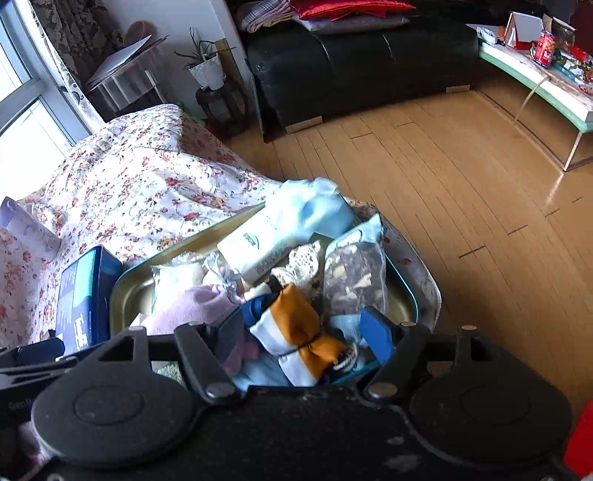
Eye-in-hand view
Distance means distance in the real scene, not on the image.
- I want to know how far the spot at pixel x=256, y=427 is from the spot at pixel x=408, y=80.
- From the spot at pixel x=256, y=427 to the spot at pixel x=408, y=80 it is 1249mm.
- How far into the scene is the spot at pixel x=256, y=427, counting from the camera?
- Looking through the camera, the spot at pixel x=256, y=427 is about 45mm away.
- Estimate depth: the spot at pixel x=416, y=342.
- The camera is separated from the spot at pixel x=416, y=342 by 80mm.
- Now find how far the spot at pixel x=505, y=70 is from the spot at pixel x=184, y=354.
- The straight-line distance between the spot at pixel x=184, y=354 and the spot at pixel x=505, y=70 is 1373mm.
